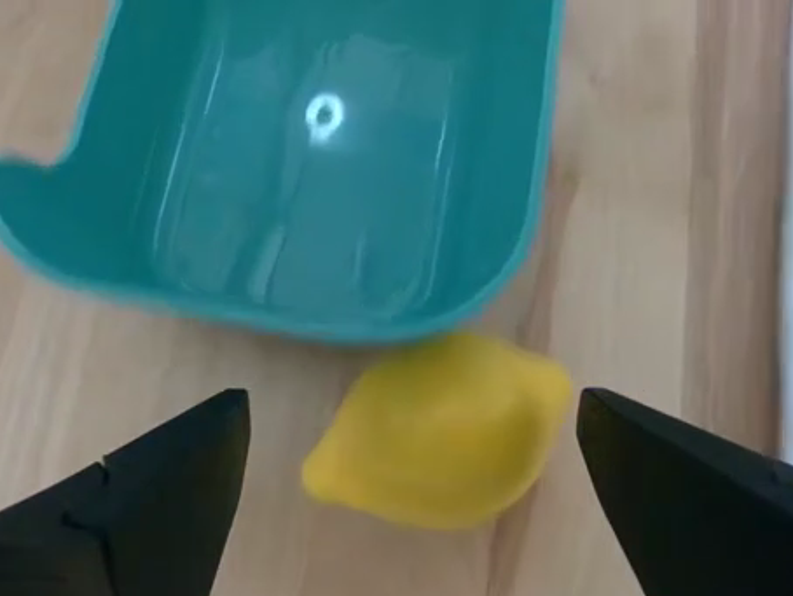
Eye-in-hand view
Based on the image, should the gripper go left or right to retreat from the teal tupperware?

Right

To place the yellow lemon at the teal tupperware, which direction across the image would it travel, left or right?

Left

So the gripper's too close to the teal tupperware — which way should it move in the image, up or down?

Down

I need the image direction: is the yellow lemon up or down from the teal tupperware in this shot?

Down

